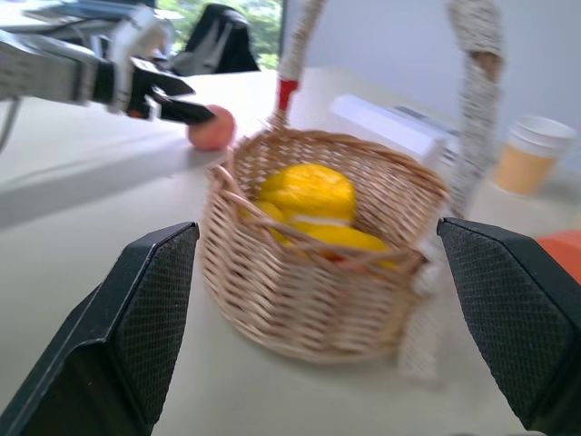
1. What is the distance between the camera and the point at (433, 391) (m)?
About 0.238 m.
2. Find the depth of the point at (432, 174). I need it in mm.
Close to 307 mm.
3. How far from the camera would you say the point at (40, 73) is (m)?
0.323 m or so.
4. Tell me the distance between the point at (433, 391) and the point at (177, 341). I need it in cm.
Roughly 21.8 cm.
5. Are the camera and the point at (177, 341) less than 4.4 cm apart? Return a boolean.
False
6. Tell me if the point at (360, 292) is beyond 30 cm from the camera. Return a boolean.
False
